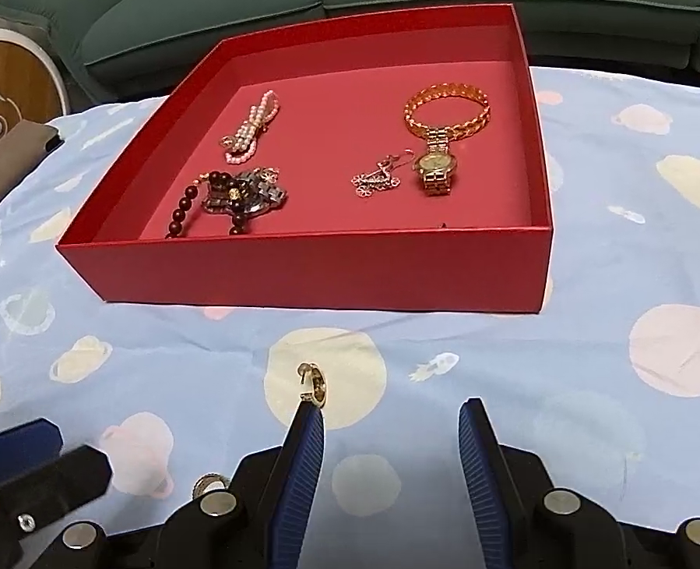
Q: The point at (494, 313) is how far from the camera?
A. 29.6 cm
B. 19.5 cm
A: B
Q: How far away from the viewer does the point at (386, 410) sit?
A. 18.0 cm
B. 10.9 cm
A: A
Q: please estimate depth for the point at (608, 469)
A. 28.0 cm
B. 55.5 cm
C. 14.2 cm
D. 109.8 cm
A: C
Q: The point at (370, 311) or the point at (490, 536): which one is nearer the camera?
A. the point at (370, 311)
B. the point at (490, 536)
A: B
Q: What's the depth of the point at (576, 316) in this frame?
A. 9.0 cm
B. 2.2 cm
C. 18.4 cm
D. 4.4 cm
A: C
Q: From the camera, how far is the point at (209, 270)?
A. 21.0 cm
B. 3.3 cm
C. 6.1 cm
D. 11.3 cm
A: A
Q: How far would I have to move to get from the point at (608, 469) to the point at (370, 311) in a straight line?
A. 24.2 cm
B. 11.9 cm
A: B
